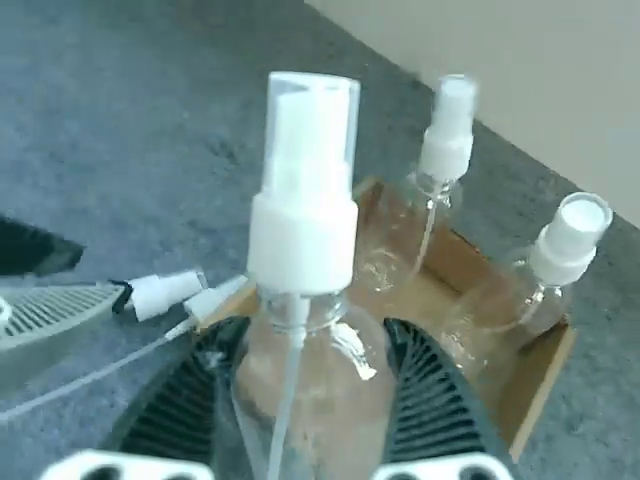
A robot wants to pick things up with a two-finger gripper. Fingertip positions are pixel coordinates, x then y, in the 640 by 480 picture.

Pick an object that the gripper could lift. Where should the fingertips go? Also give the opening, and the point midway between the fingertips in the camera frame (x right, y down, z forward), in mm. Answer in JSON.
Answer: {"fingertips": [[550, 200], [590, 318]], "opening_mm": 58, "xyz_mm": [100, 6, 191]}

